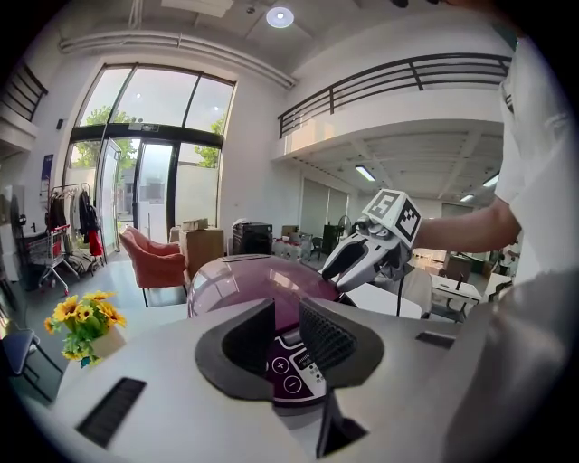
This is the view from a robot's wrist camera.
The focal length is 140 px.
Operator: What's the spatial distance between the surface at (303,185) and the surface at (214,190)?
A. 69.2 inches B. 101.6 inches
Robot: B
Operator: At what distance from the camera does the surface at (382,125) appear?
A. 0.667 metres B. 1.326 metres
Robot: B
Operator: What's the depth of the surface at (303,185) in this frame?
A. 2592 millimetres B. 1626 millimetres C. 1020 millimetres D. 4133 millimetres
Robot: D
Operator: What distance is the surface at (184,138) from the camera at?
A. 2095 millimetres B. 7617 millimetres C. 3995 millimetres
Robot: A
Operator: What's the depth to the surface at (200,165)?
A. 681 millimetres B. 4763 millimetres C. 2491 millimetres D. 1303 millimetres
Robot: C
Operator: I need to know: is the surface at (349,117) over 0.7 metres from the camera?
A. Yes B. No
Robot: A
